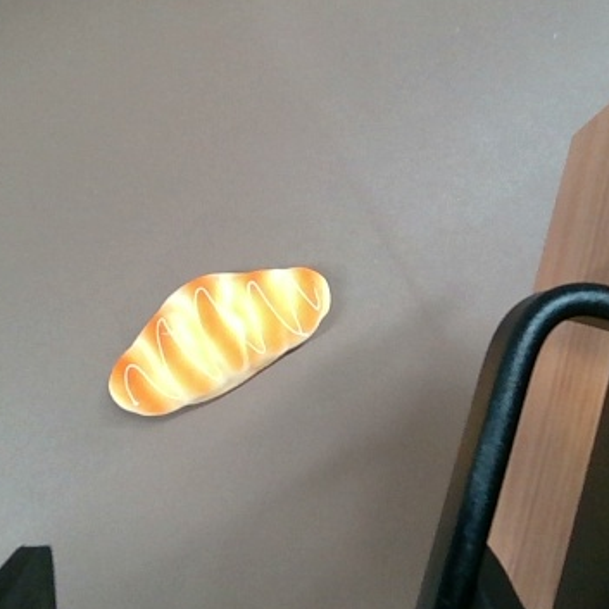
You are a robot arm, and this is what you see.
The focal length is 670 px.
Q: Work out how far the gripper fingertips are from the roll.
A: approx 23.4 centimeters
Q: How far is the handle bar laterally from where the fingertips are?
A: 5.5 centimeters to the right, approximately.
